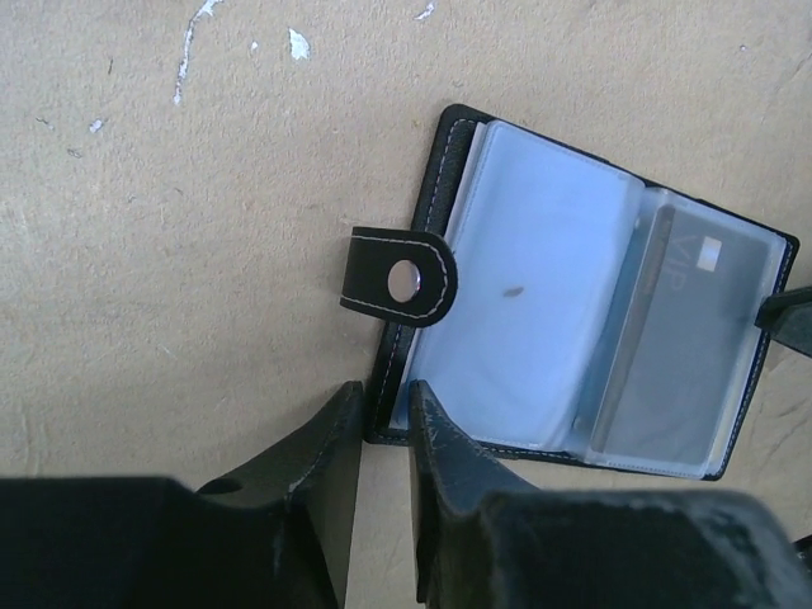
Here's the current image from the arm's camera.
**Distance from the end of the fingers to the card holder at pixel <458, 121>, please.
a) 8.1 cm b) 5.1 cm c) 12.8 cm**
a

